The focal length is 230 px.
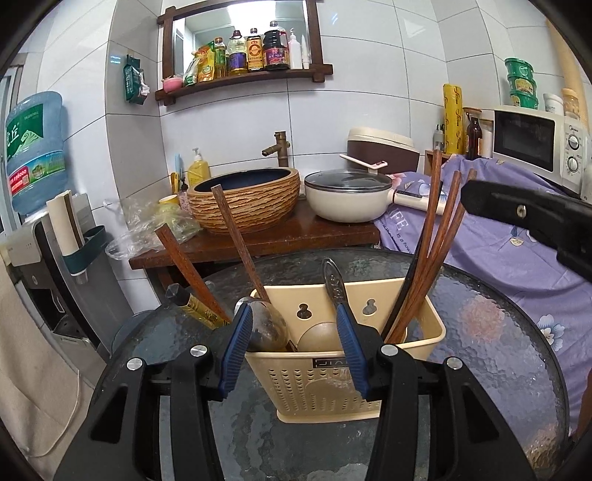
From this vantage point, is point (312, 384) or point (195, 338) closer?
point (312, 384)

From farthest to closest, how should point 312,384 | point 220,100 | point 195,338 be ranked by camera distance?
point 220,100 → point 195,338 → point 312,384

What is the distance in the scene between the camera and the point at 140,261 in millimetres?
597

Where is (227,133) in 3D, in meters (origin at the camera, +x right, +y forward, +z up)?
(-0.296, 0.864, 0.503)

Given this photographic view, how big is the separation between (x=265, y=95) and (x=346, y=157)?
1.615 feet

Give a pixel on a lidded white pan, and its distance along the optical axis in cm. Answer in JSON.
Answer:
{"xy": [347, 197], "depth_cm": 58.8}

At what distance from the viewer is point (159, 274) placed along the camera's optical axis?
0.65 metres

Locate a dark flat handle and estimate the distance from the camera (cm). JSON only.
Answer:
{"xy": [333, 281], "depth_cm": 17.3}

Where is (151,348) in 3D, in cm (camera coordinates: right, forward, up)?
(-24.4, 30.2, -16.9)

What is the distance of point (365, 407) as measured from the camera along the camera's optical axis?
0.18m

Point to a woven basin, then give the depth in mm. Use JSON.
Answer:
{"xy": [245, 201], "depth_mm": 586}

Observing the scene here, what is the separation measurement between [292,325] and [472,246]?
590mm

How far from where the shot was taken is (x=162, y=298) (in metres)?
0.77

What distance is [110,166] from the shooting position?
1.647 ft

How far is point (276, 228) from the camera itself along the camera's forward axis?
0.68 metres

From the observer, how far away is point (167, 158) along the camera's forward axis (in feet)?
2.87

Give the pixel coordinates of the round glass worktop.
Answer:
(492, 333)

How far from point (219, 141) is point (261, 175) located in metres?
0.27

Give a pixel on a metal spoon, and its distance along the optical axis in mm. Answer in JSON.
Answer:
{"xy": [268, 327], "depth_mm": 156}

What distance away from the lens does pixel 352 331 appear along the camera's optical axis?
3.55 inches

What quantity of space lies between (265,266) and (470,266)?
553 millimetres

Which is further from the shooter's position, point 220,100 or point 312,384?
point 220,100
